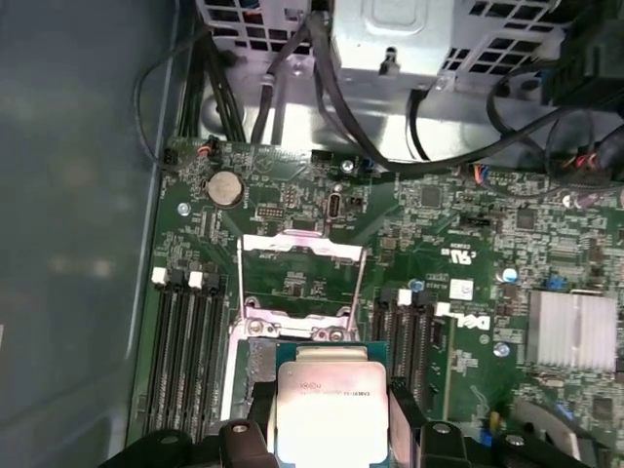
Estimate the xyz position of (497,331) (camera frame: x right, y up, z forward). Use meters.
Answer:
(0.110, -0.055, 0.226)

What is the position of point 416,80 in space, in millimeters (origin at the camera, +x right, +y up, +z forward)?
(44, 65, 159)

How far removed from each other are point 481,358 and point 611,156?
0.473ft

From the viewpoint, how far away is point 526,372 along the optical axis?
0.224 metres

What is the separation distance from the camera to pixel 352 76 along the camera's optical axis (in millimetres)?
160

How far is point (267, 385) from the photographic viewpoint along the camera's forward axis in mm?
144

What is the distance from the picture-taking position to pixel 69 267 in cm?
15.7

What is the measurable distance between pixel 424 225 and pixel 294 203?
7.9cm

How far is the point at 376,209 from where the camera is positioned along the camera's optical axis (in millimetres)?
232

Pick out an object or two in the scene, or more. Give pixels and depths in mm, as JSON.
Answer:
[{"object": "green motherboard", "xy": [439, 223], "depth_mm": 231}, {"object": "cpu cover", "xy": [301, 240], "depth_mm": 230}]

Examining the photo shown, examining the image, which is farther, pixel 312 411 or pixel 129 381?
pixel 129 381

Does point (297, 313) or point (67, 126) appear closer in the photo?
point (67, 126)

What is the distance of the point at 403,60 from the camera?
0.154 m

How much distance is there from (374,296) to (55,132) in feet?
0.567

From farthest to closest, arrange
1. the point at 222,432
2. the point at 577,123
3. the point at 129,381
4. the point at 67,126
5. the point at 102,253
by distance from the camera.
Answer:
the point at 577,123, the point at 129,381, the point at 102,253, the point at 67,126, the point at 222,432

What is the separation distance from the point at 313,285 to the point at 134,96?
5.46 inches

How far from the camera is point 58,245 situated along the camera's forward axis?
14.8 centimetres

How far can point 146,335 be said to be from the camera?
8.79 inches
